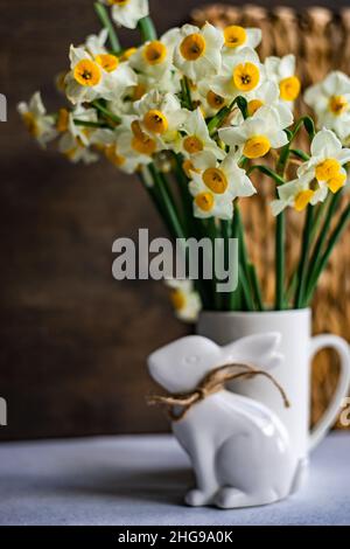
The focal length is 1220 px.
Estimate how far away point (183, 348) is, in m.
0.83
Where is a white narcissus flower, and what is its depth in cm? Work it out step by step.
Position in the image: (259, 132)
Endpoints: (228, 144), (292, 119)
Size in the image = sqrt((292 - 228)**2 + (144 - 119)**2) = 69 px
Actual size ~ 4.3 cm
Distance from the camera = focal length * actual size / size in the image = 1220 * 4.3 / 69 = 76.0 cm
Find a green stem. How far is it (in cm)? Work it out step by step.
Position in the image: (322, 238)
Endpoints: (307, 292), (337, 193)
Size in the image = sqrt((337 - 307)**2 + (292 - 193)**2) = 103 px
Actual size ~ 7.4 cm
Distance from the camera = focal length * actual size / size in the image = 1220 * 7.4 / 103 = 87.7 cm
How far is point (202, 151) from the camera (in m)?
0.78
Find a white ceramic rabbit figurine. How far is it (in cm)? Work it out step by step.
Position in the image: (228, 424)
Endpoints: (195, 335), (260, 504)
Size in the image = sqrt((260 - 195)**2 + (504 - 335)**2) = 181 px
Actual size ~ 12.2 cm
Distance from the camera = focal length * actual size / size in the image = 1220 * 12.2 / 181 = 82.2 cm
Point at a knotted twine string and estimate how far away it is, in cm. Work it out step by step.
Position in the image: (211, 388)
Endpoints: (148, 403), (270, 374)
Size in the image = sqrt((270 - 148)**2 + (403 - 374)**2) = 125 px
Actual size ~ 8.5 cm
Distance from the camera = focal length * actual size / size in the image = 1220 * 8.5 / 125 = 83.0 cm
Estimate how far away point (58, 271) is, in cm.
105.7
